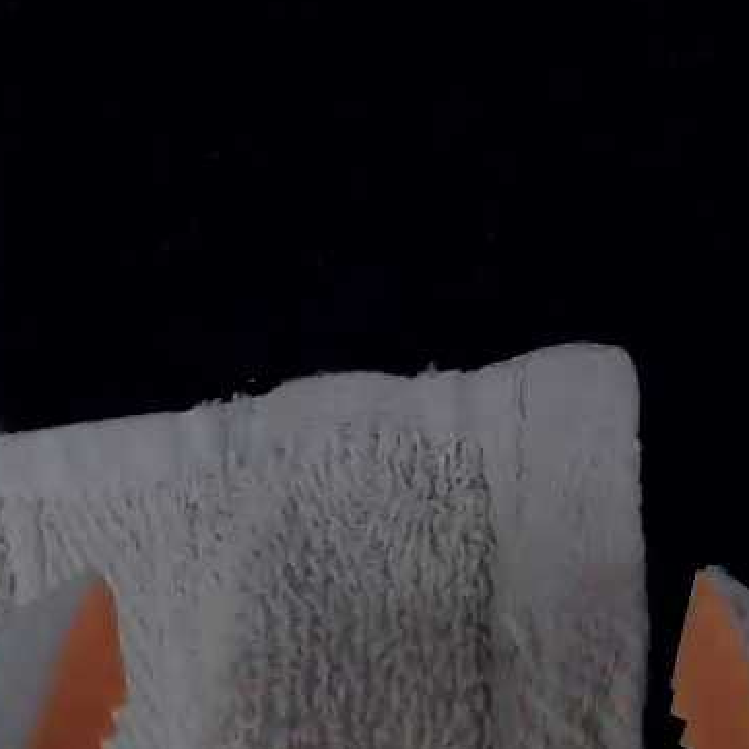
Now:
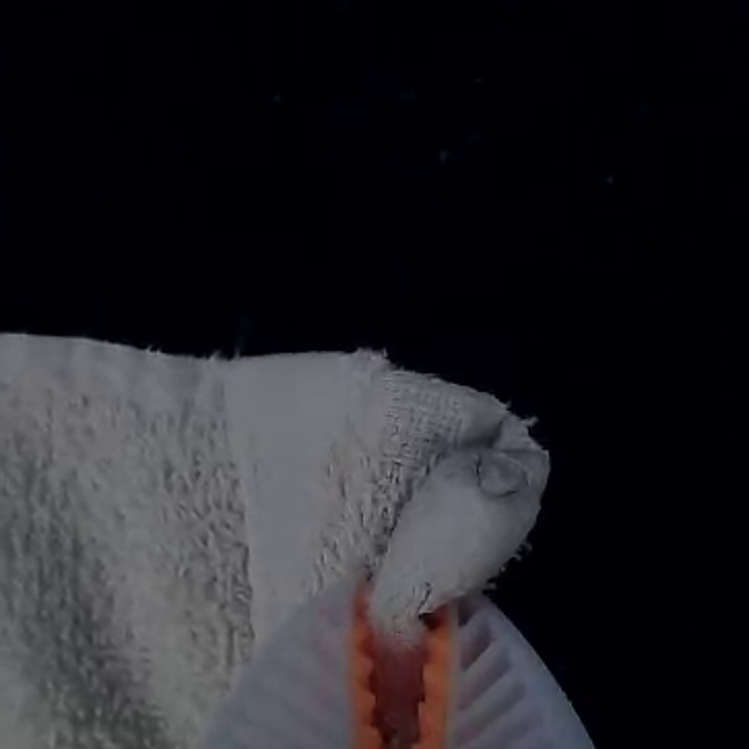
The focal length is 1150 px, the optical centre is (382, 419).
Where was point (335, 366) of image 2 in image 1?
[78, 443]
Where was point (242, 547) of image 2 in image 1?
[10, 619]
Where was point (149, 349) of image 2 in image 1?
out of view
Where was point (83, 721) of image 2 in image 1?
out of view
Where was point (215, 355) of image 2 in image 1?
out of view
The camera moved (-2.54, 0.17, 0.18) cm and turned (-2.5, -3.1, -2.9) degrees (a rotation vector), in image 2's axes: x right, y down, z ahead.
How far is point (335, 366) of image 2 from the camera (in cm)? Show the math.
Match in image 1: (78, 443)
Lens distortion: too large to triangulate
Depth by eye: about 14.3 cm
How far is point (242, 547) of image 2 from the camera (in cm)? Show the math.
Match in image 1: (10, 619)
Lens distortion: too large to triangulate
Depth by eye: about 14.7 cm
